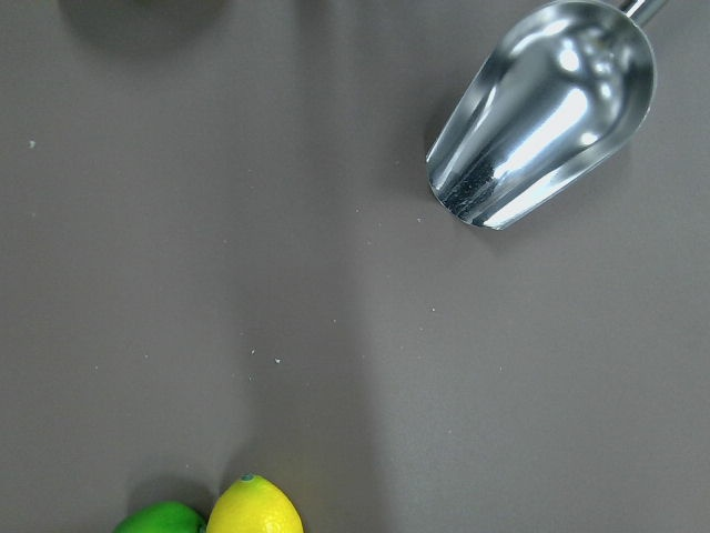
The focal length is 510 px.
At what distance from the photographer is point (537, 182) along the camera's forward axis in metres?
0.324

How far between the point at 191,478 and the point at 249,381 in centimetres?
8.8

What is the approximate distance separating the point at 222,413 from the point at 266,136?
20.5cm

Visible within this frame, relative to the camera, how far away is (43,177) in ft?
1.268

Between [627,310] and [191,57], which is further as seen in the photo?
[191,57]

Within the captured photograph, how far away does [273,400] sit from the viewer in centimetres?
37.5

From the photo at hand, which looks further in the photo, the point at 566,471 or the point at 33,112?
the point at 33,112

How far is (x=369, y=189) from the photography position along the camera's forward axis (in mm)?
360

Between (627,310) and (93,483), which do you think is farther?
(93,483)

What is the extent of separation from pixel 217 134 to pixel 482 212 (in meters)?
0.195

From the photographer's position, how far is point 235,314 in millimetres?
375

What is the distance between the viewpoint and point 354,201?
1.185 ft

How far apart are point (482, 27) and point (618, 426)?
28.7cm

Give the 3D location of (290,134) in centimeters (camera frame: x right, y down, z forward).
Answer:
(-4.7, -9.2, 36.4)

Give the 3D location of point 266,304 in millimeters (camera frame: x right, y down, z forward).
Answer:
(-65, 29, 372)

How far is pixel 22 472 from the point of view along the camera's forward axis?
0.401m

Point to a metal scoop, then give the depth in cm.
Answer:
(545, 117), 32.2 cm

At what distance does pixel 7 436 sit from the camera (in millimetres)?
400
